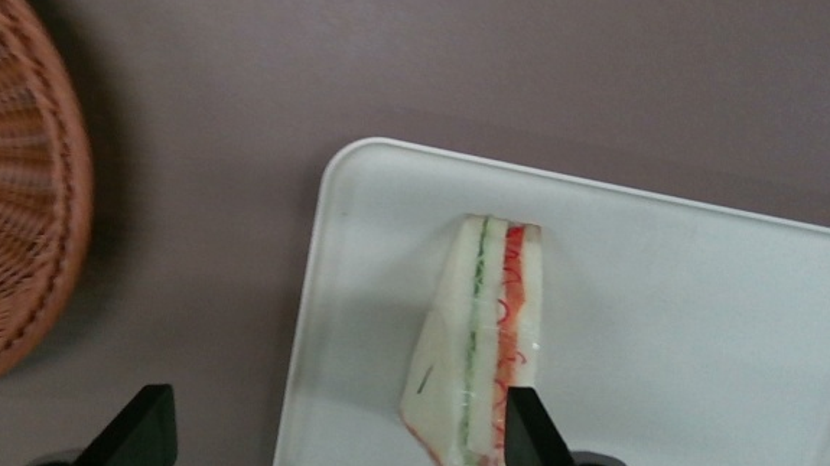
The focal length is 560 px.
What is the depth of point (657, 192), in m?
0.34
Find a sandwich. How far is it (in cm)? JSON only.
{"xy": [479, 355], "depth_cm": 29.4}
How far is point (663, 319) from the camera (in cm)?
35.6
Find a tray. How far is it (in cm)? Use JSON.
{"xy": [700, 292], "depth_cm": 35.1}
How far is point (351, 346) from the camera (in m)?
0.36
